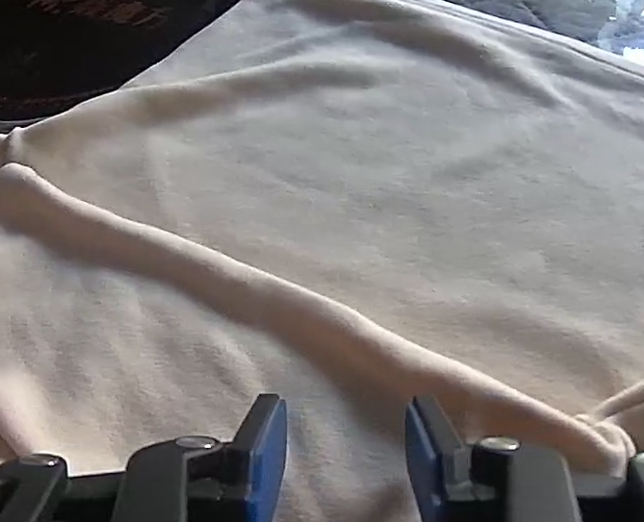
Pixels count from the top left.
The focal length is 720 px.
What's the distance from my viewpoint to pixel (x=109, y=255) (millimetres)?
That's 228 millimetres.
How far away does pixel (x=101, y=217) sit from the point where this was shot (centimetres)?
It's roughly 23.2 centimetres from the lens.
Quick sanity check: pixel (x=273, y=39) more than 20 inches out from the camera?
no
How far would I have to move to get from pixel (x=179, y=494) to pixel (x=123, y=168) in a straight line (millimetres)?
approx 207 millimetres
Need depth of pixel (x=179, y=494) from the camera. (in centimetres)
About 8.1 centimetres from the camera.
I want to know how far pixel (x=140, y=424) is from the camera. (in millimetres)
I'd say 189 millimetres.
